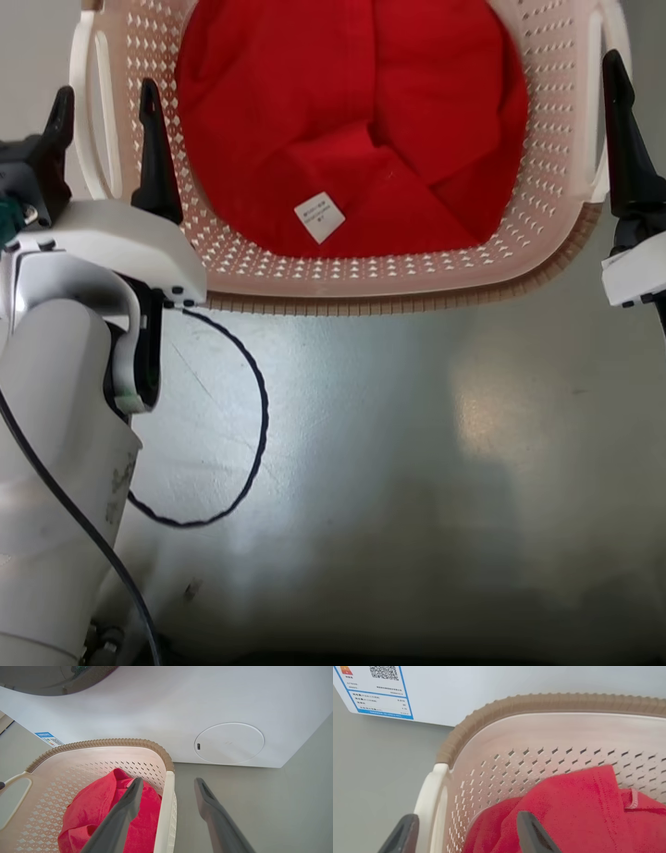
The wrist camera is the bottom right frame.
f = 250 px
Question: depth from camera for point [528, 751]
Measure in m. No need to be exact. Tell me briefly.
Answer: I'd say 0.20 metres.

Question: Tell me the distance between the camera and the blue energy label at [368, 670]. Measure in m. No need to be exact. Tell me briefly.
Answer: That's 0.27 metres.

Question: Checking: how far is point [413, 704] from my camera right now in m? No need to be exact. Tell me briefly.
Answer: Its depth is about 0.31 metres.

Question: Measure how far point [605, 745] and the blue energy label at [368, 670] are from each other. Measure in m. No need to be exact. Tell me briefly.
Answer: Just about 0.24 metres.

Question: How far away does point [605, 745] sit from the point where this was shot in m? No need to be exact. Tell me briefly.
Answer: Point [605, 745] sits about 0.20 metres away.

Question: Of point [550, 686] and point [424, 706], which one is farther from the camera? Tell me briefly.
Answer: Probably point [424, 706].

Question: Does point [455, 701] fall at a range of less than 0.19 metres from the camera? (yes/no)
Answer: no

